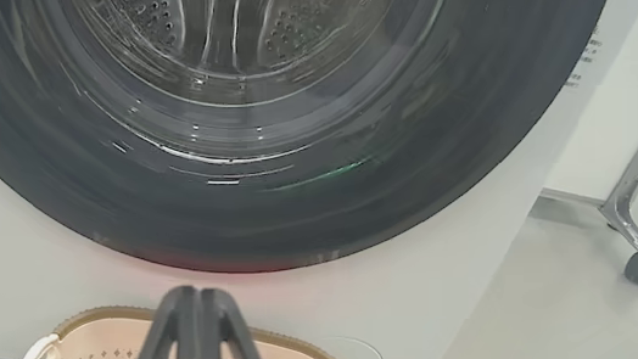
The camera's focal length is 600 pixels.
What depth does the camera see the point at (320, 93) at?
Around 47.7 centimeters.
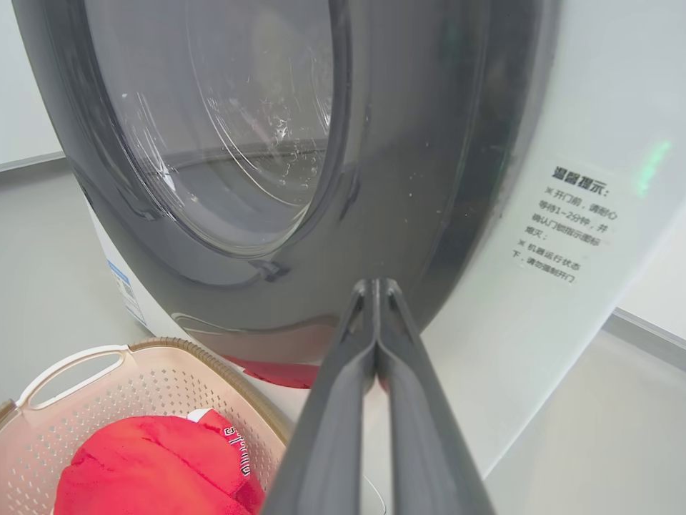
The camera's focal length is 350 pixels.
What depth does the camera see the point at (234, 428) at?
Around 38.3 centimeters.
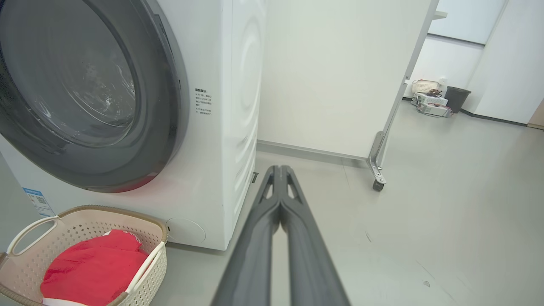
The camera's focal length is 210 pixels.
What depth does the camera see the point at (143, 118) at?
Around 35.8 centimeters.
